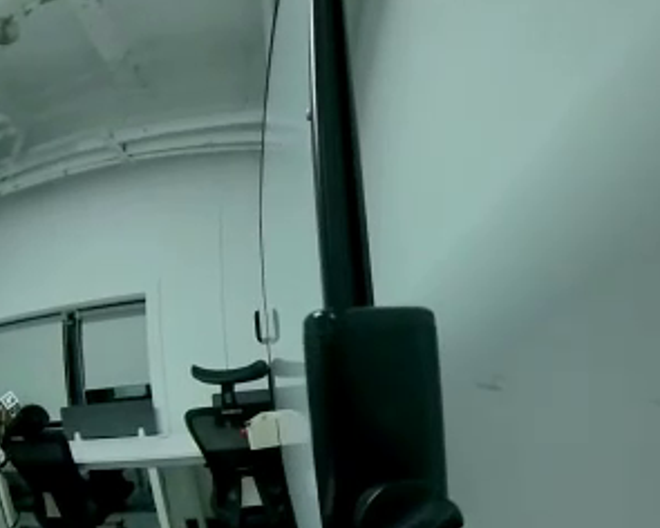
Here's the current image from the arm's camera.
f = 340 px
How far into the scene is the post at <379, 473>, counting from the camera?
a: 0.12 m
b: 0.07 m
c: 0.04 m
d: 0.23 m
b
Q: distance between the surface at <72, 356> and the surface at <157, 392>?
a: 0.95 m
b: 4.23 m
c: 8.93 m
d: 2.01 m
a
How far away from the viewer does the knob at <401, 522> sit?
a: 0.06 m
b: 0.03 m
a
Which is closer to where the photo was taken from, the surface at <206, 412> or the surface at <157, 392>?
a: the surface at <206, 412>
b: the surface at <157, 392>
a
From where this photo was taken, how far away is the surface at <231, 68>?
a: 8.17 m
b: 2.93 m
c: 4.89 m
d: 13.64 m
b
How far does the camera sit from the surface at <72, 356>?
a: 1.54 m
b: 2.50 m
c: 4.06 m
b
